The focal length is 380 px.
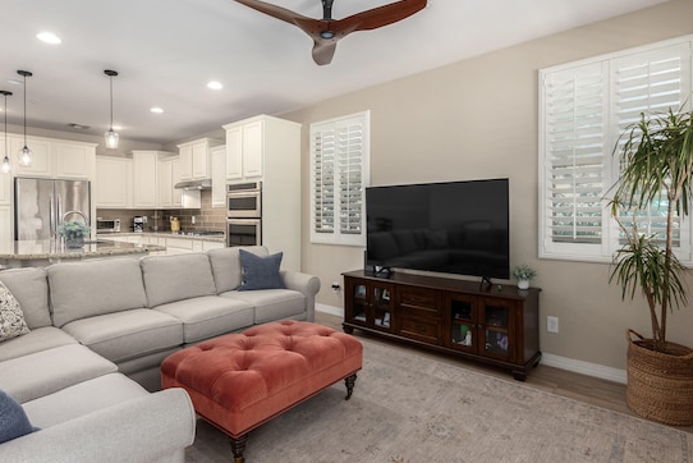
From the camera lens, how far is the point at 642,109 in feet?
8.92

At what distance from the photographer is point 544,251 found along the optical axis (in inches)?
125

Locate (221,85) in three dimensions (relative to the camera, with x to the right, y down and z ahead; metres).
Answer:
(-1.38, -1.62, 4.17)

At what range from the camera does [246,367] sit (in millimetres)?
2040

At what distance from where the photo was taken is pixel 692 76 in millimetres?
2543

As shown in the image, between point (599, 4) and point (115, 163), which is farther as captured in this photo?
point (115, 163)

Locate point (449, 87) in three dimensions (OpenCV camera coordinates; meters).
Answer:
(0.99, -1.39, 3.67)

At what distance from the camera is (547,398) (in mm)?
2637

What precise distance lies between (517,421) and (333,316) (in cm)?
262

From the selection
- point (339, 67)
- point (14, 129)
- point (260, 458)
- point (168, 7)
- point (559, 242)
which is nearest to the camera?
point (260, 458)

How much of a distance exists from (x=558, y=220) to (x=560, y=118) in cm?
82

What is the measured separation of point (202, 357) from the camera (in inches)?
82.9

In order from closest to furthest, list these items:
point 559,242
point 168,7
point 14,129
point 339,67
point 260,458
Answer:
point 260,458 → point 168,7 → point 559,242 → point 339,67 → point 14,129

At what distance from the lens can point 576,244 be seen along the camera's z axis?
119 inches

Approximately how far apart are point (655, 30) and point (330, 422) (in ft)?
11.3

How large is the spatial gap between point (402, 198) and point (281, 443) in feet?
7.77

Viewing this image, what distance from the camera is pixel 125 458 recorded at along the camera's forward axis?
1186mm

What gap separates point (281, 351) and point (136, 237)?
19.6ft

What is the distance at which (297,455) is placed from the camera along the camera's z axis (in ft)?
6.55

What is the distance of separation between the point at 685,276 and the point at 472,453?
76.0 inches

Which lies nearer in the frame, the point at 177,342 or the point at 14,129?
the point at 177,342

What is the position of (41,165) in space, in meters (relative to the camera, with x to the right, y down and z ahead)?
(-4.60, -1.00, 5.68)

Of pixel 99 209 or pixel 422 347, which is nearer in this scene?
pixel 422 347
